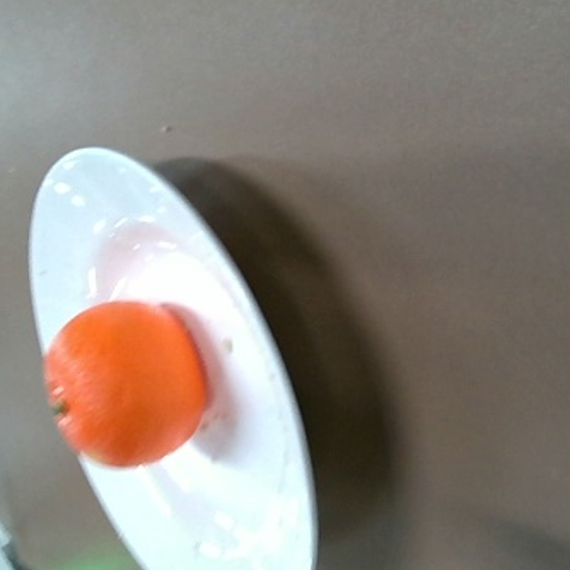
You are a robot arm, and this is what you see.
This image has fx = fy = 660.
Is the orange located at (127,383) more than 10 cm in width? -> No.
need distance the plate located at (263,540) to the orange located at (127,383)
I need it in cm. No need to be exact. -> roughly 8 cm
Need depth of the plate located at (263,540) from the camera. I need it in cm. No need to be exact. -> Its depth is about 26 cm.
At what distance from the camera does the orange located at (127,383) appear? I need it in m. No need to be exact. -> Its depth is about 0.26 m.
